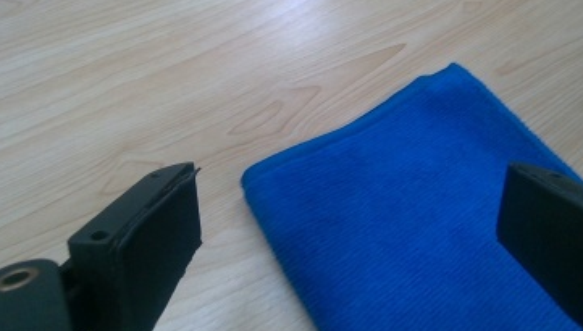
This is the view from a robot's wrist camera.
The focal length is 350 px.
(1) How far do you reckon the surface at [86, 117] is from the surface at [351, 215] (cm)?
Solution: 15.4
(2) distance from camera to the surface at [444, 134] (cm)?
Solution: 18.9
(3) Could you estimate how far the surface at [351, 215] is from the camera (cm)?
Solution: 16.6
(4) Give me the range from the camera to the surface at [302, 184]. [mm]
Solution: 169
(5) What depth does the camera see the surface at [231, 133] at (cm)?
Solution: 19.4
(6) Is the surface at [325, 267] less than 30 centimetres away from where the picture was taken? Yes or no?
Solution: yes
